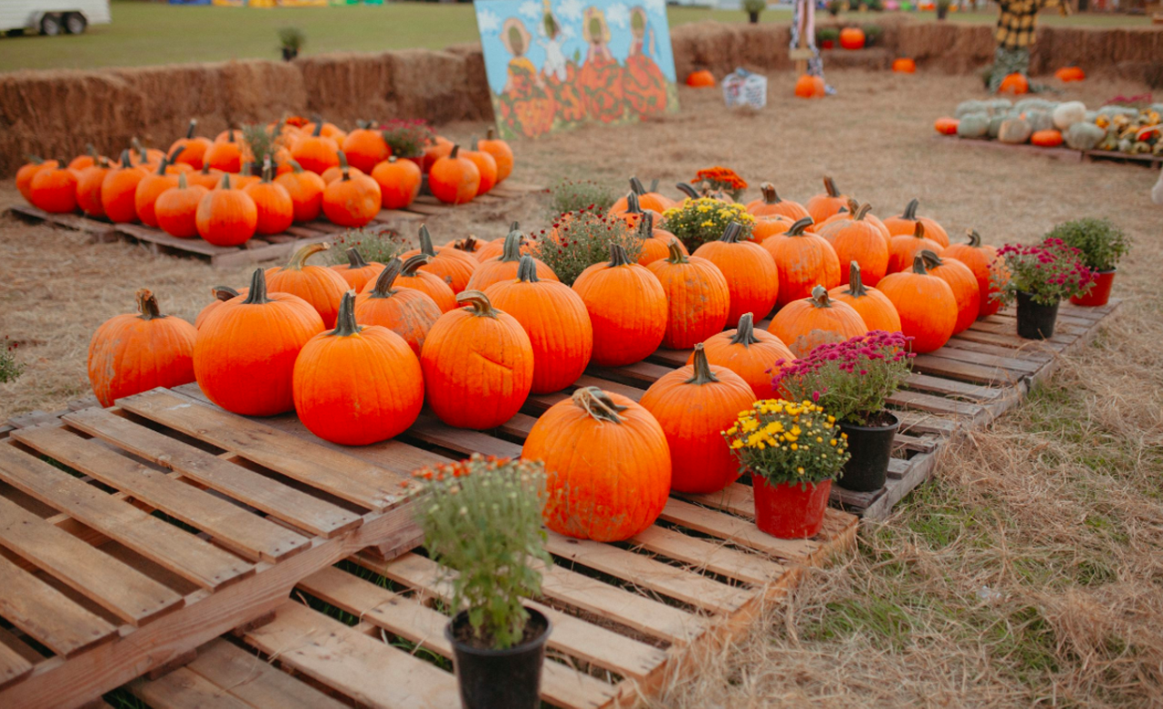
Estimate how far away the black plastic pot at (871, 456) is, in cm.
304.7
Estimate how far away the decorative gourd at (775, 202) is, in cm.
548.0
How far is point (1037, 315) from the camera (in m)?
4.590
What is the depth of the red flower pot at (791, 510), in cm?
282.0
